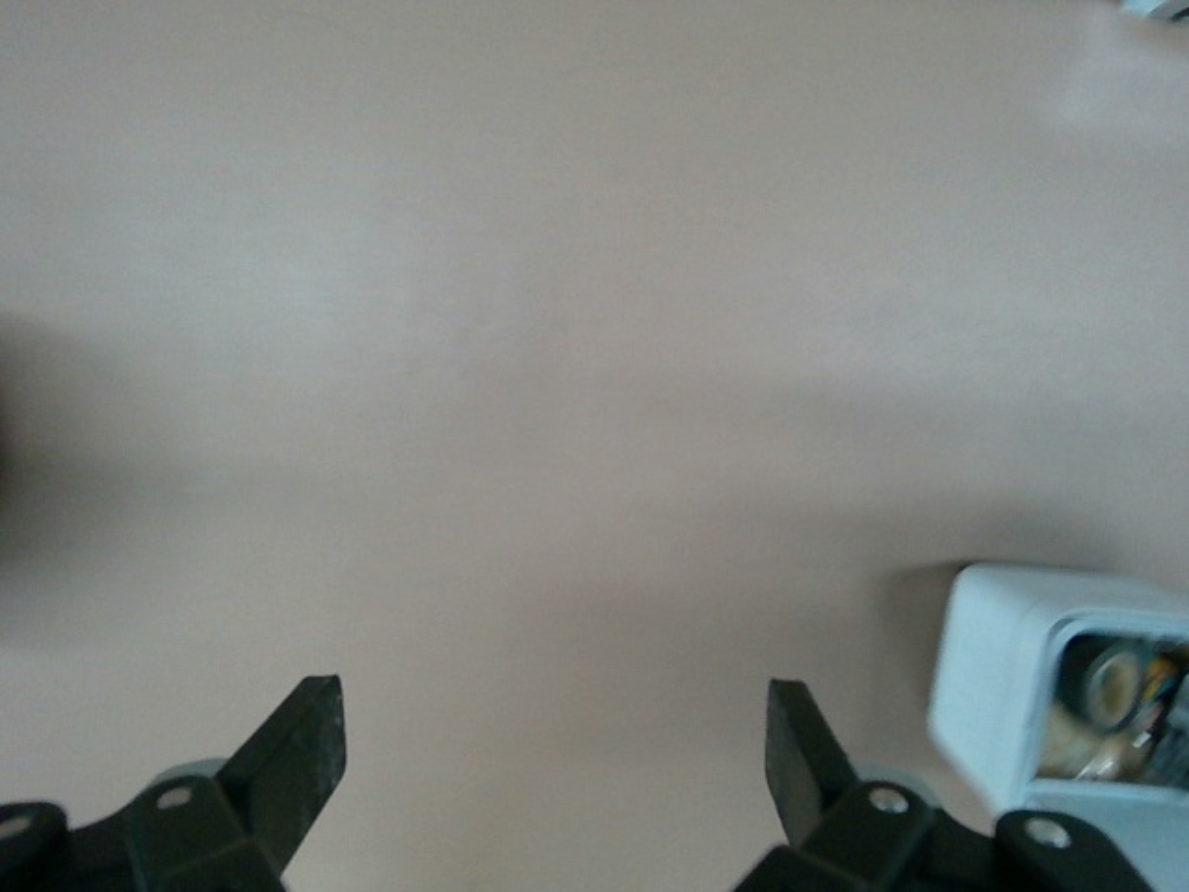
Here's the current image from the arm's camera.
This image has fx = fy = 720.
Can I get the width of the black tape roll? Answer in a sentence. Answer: In reality, the black tape roll is 4.9 cm wide.
